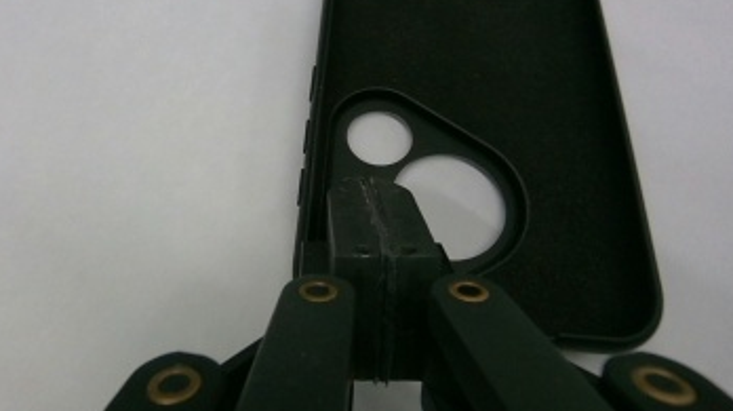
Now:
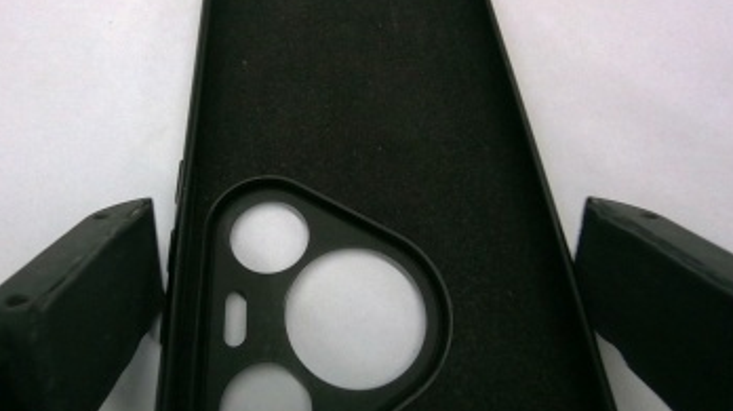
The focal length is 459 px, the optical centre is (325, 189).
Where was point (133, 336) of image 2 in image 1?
on the gripper
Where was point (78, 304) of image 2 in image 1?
on the gripper
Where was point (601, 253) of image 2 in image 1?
on the gripper
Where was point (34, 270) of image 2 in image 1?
on the gripper
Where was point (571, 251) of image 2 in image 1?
on the gripper
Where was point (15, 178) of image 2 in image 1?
out of view
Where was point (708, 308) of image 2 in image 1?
on the gripper
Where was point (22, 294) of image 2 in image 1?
on the gripper
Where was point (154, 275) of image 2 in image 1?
on the gripper
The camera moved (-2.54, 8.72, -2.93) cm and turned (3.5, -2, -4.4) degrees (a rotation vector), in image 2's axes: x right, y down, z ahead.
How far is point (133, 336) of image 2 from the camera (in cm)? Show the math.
Match in image 1: it moves with the camera, so can't triangulate
Depth ≈ 7.8 cm
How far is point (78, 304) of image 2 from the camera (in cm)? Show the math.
Match in image 1: it moves with the camera, so can't triangulate
Depth ≈ 6.3 cm
